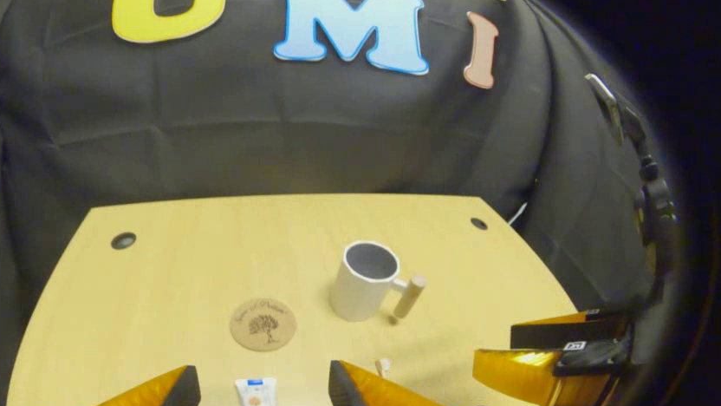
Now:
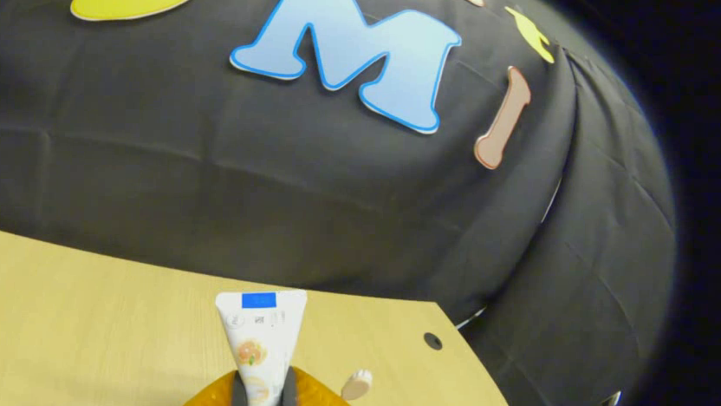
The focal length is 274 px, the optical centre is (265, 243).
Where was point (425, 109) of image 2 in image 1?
[415, 58]
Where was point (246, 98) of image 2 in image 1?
[295, 77]
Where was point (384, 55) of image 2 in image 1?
[374, 29]
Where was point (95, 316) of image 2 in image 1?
[246, 220]
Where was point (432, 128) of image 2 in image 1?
[425, 70]
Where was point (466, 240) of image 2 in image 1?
[489, 145]
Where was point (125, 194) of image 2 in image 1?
[237, 153]
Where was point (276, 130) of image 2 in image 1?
[321, 93]
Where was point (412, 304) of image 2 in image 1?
[460, 198]
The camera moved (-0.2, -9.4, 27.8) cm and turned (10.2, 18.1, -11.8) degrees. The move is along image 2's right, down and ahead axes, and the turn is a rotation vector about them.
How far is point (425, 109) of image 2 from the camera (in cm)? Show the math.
Match in image 1: (415, 58)
Lens distortion: too large to triangulate
Estimated depth ~ 45.1 cm
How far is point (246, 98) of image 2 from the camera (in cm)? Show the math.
Match in image 1: (295, 77)
Lens distortion: too large to triangulate
Estimated depth ~ 43.1 cm
